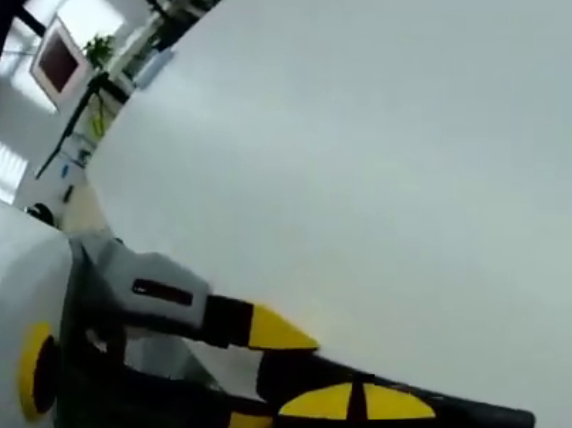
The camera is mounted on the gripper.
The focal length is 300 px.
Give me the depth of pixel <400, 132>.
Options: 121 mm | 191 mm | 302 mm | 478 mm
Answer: 191 mm
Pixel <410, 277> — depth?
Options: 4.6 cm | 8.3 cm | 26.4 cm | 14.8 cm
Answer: 14.8 cm
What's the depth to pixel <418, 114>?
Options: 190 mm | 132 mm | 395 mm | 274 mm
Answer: 190 mm
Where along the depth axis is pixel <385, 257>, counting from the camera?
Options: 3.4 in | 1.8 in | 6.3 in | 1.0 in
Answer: 6.3 in
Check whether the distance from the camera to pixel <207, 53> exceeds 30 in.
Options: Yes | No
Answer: No
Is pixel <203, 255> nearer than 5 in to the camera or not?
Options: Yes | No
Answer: No
